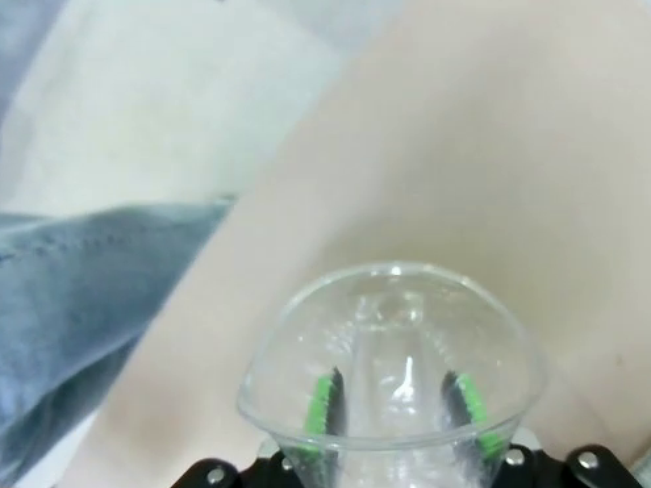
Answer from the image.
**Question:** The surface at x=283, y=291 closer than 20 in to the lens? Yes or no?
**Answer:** yes

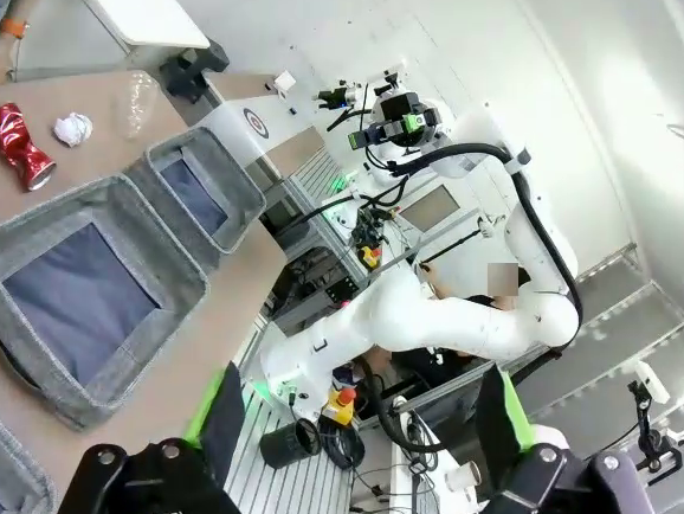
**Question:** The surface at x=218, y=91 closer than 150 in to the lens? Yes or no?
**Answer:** yes

